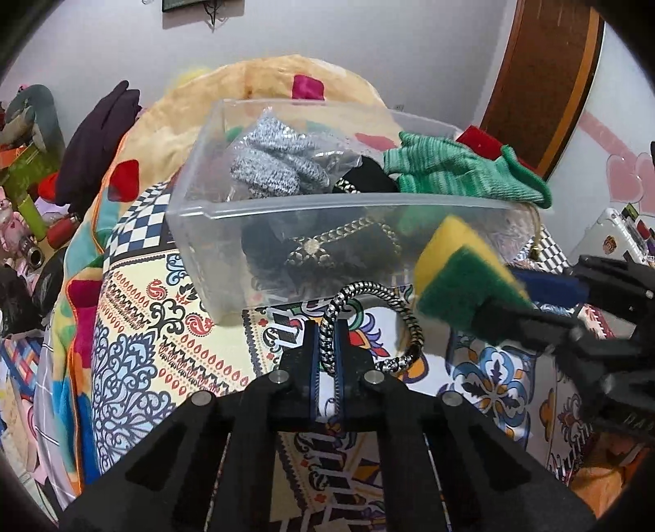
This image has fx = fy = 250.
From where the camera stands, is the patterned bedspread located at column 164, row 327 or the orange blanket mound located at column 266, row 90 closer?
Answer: The patterned bedspread is closer to the camera.
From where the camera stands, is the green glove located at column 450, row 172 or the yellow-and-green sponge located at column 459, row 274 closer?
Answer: The yellow-and-green sponge is closer to the camera.
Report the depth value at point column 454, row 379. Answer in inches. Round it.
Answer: The depth is 5 in.
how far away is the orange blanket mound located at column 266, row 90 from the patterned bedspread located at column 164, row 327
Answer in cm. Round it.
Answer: Looks like 55 cm.
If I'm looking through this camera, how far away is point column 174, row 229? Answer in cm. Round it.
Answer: Maybe 7 cm.
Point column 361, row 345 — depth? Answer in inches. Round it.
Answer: 5 in.
